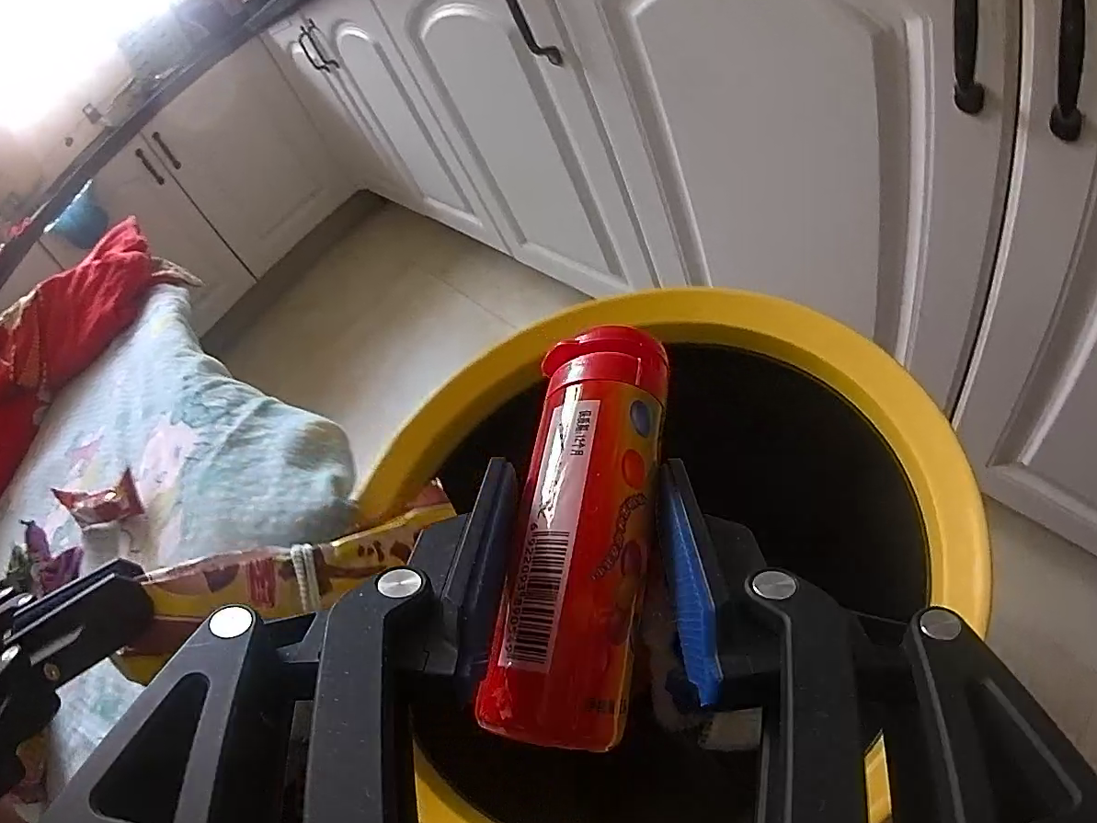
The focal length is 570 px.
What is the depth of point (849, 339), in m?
0.22
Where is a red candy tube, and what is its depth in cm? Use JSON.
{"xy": [582, 544], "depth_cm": 10.1}
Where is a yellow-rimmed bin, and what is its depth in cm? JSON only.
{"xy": [964, 517], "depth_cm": 15.7}
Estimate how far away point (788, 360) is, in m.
0.25
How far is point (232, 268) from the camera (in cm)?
141.9
